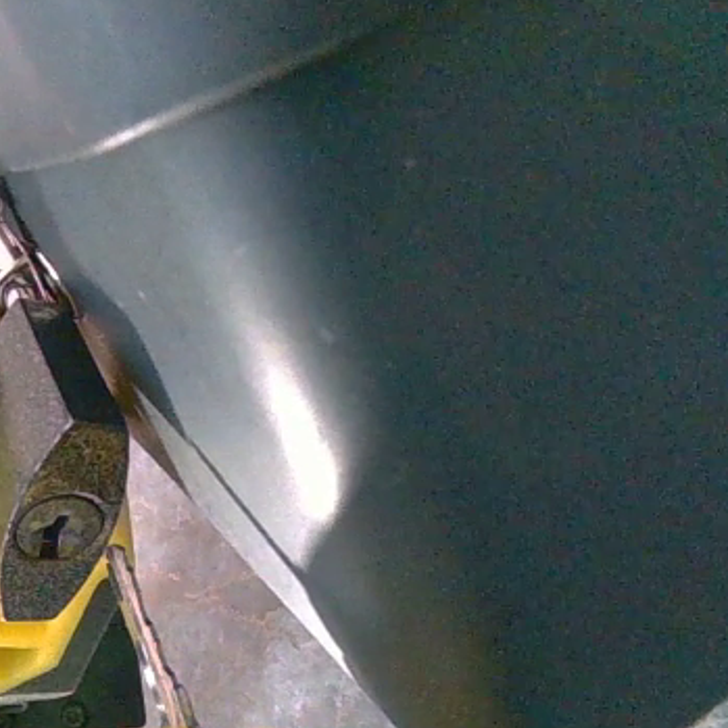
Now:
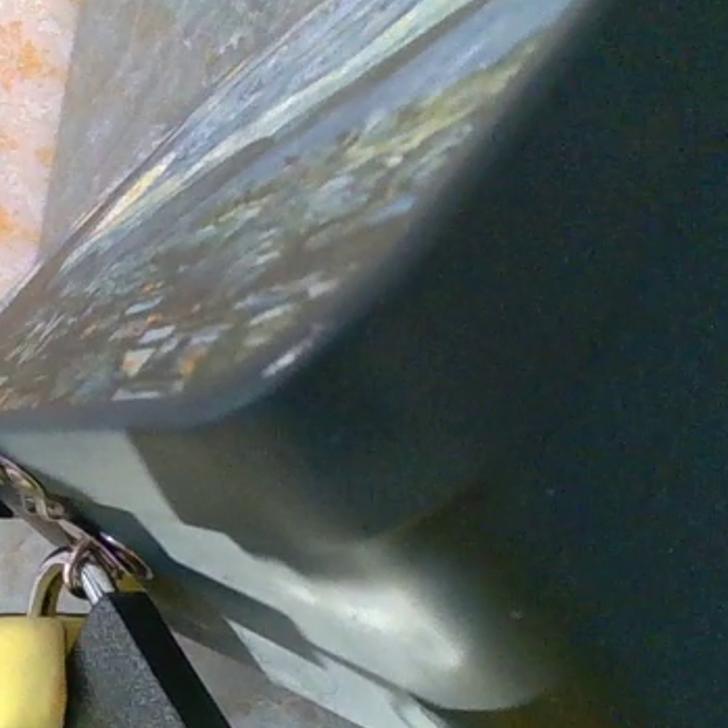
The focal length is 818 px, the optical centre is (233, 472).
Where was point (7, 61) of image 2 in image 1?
out of view
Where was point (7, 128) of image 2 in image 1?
out of view
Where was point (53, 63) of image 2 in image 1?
out of view
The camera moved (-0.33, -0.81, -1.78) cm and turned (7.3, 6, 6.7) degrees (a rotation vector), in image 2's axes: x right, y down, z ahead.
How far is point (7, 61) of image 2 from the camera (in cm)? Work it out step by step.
In image 1: out of view, so can't triangulate
Depth by eye ≈ 67.9 cm
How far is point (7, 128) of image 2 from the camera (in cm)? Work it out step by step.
In image 1: out of view, so can't triangulate
Depth by eye ≈ 68.3 cm
